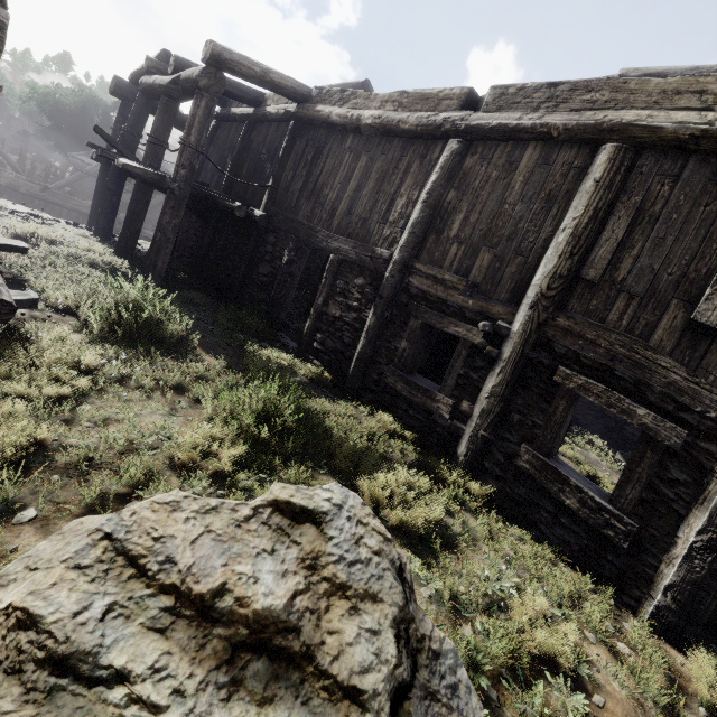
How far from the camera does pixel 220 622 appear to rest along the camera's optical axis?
1036 millimetres

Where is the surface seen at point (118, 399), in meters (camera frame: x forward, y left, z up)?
(3.98, 2.67, -0.45)

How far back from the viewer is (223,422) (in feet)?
13.2

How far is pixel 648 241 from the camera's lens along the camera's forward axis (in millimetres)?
4125

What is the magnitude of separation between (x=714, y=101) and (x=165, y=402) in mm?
7033

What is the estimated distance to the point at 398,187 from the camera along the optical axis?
6586mm

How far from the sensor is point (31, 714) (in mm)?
813

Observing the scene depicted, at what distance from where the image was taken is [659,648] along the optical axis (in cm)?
324

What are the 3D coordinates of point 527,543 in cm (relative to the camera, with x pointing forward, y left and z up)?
(439, -206, -227)

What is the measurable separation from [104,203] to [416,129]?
31.7ft

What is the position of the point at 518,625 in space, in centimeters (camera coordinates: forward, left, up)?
(312, -139, -233)

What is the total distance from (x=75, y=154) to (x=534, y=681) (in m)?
51.4

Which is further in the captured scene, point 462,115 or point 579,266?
point 462,115

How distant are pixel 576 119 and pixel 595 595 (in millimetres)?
5781

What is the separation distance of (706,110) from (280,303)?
7438mm

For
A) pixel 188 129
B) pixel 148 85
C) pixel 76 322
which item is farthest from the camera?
pixel 148 85

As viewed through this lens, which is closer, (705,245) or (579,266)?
(705,245)

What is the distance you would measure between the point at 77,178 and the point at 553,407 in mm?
32674

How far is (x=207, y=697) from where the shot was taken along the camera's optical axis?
935 mm

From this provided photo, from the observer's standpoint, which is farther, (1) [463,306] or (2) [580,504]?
(1) [463,306]

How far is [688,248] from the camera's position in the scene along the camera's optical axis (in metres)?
3.93

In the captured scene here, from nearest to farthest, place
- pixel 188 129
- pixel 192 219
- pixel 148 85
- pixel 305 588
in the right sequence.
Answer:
pixel 305 588 < pixel 188 129 < pixel 148 85 < pixel 192 219

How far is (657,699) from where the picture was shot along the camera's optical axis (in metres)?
2.92
